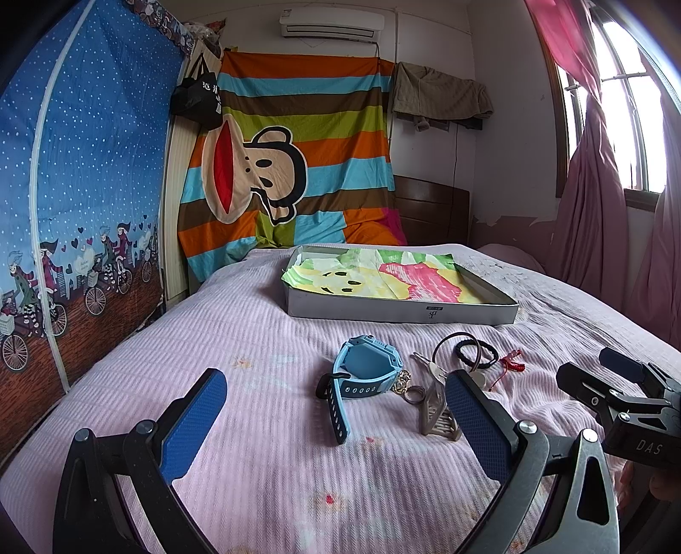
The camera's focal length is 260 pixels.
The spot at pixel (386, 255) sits 53.7 cm from the camera.
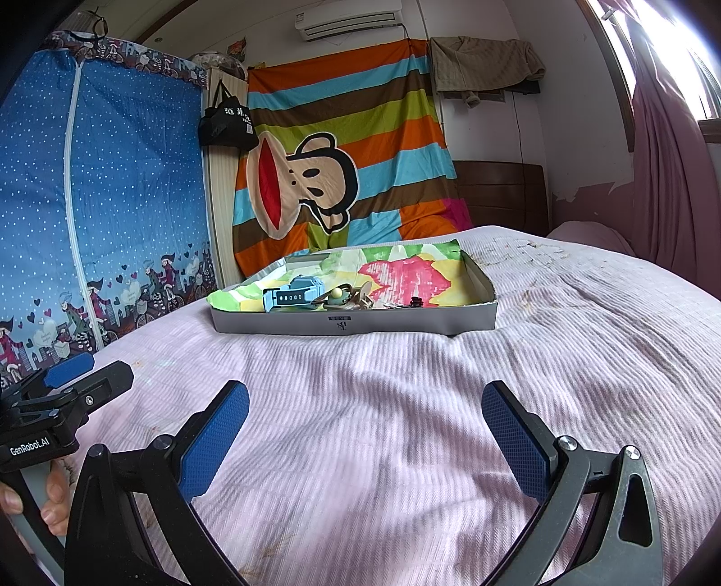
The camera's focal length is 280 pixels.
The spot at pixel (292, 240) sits 137.4 cm from the camera.
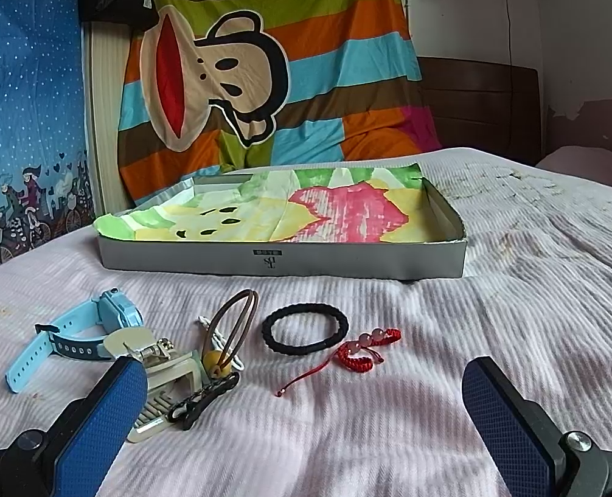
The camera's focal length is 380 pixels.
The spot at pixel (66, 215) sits 105.1 cm from the camera.
